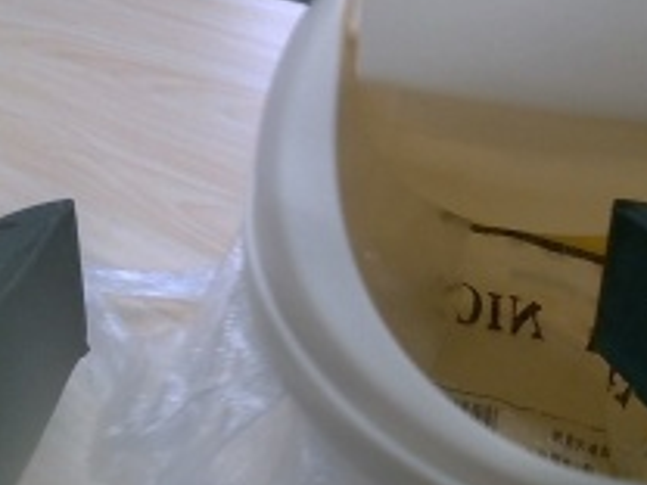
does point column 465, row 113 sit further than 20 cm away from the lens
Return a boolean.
false

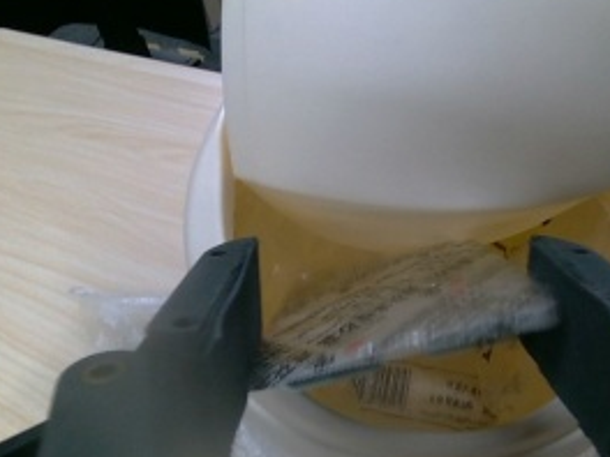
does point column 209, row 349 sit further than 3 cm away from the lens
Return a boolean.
true

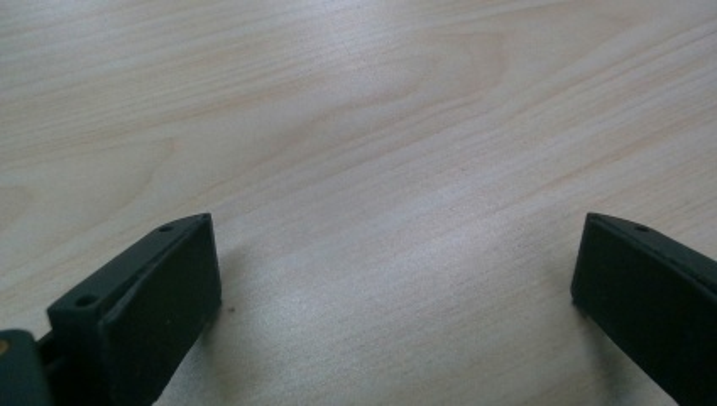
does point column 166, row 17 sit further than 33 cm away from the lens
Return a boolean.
false

